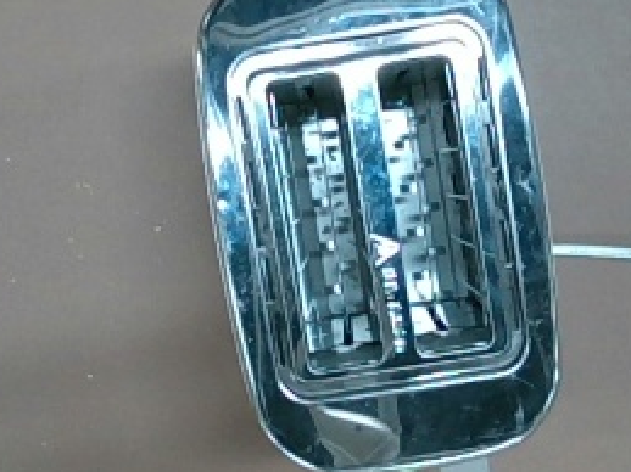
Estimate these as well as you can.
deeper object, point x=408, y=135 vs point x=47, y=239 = Point x=47, y=239
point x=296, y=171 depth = 54.7 centimetres
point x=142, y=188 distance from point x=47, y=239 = 7.3 centimetres
